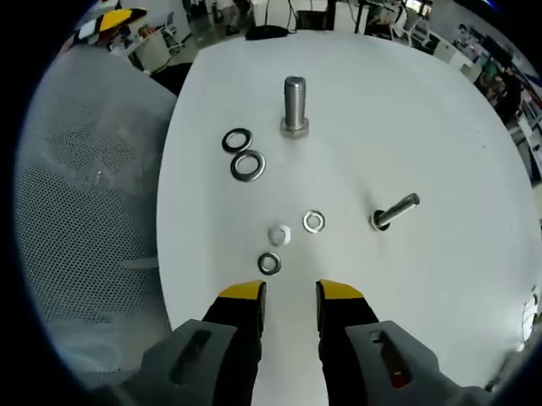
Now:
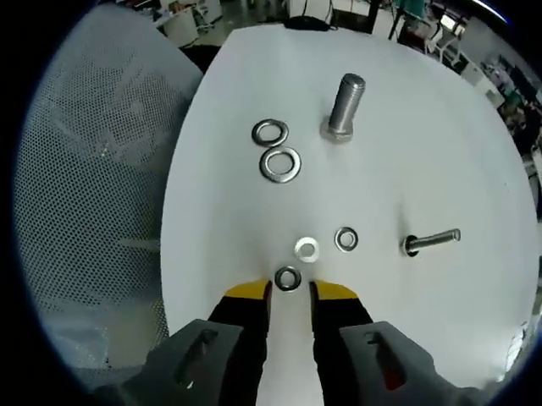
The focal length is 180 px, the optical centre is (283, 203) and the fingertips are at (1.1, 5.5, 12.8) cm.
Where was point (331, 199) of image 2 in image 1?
[296, 188]
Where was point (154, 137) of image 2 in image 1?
[142, 160]
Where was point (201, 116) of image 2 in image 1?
[178, 135]
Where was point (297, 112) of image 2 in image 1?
[258, 118]
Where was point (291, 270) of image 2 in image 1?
[270, 256]
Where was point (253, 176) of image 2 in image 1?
[227, 180]
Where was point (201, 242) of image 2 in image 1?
[191, 245]
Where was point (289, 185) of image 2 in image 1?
[258, 182]
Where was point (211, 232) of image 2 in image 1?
[198, 235]
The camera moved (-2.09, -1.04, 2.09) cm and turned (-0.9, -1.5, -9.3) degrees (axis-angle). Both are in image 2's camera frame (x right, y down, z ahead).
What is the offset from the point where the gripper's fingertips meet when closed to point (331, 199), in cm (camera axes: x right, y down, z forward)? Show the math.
Same point in image 1: (296, 188)
Lens distortion: small
Corrected for the turn = (296, 188) rotated by (0.9, 1.5, 9.3) degrees = (303, 188)
Parallax in x = 303 − 331 = -28 px
Pixels from centre = 303 − 283 = 20 px
Depth = (focal length × move right − pixels from centre × move ahead) / parallax = (180 × (-2.09) − 20 × 2.09) / (-28) = (-376.2 − 41.8) / (-28) = -418 / (-28) = 14.9 cm
Right of the camera = (x − centre x) × depth / focal length = (331 − 283) × 14.9 / 180 = 4.0 cm
Down from the camera = (y − centre y) × depth / focal length = (199 − 203) × 14.9 / 180 = -0.3 cm
From the fingertips = (right, down, depth) − fingertips = (4.0, -0.3, 14.9) − (1.1, 5.5, 12.8) = (2.9, -5.8, 2.1) cm
Would closing now pinch that exact spot? no
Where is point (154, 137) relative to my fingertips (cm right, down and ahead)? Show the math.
Same point in image 1: (142, 160)
Lens distortion: too large to triangulate
Depth by eye ≈ 17.8 cm
Right of the camera ≈ -16.8 cm
Down from the camera ≈ -8.6 cm
From the fingertips = (right, down, depth) − fingertips = (-16.8, -8.6, 17.8) − (1.1, 5.5, 12.8) = (-17.9, -14.1, 5.0) cm
Would closing now pinch that exact spot? no
